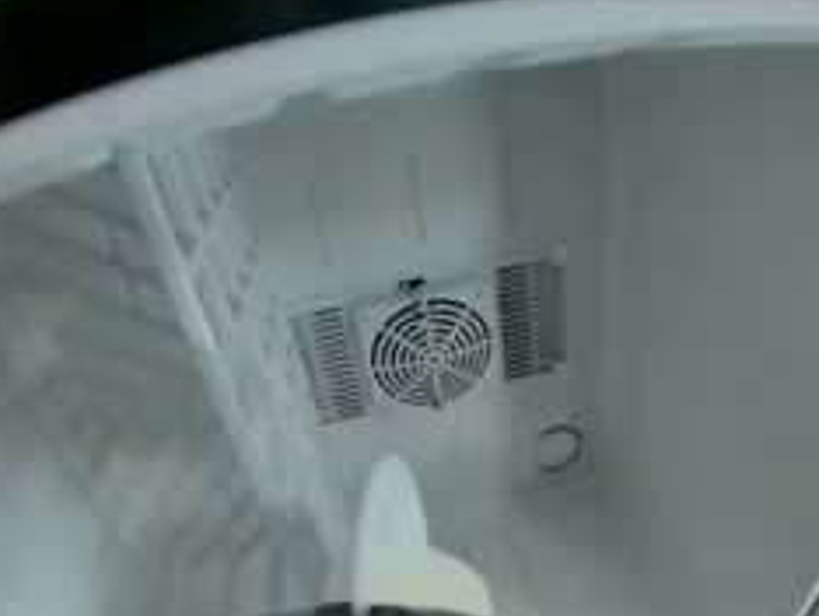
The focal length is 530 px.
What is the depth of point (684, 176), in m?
0.237
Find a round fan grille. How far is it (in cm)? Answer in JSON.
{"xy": [428, 351], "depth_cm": 33.8}
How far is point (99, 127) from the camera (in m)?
0.077
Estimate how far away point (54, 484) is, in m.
0.293
